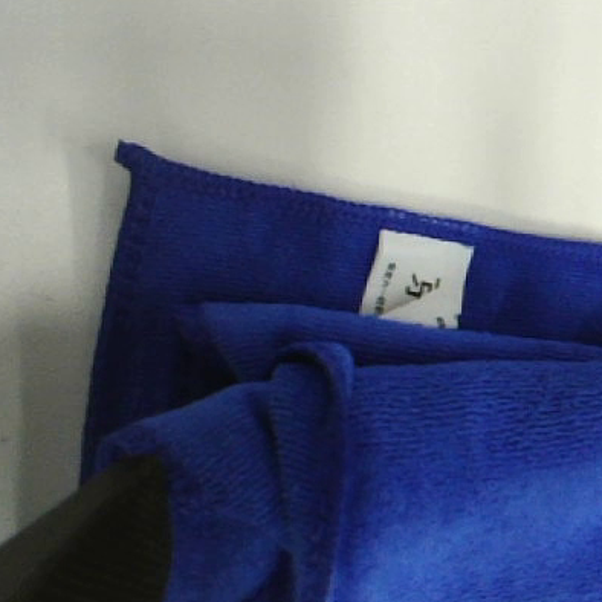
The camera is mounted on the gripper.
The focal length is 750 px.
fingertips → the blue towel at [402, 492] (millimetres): 13
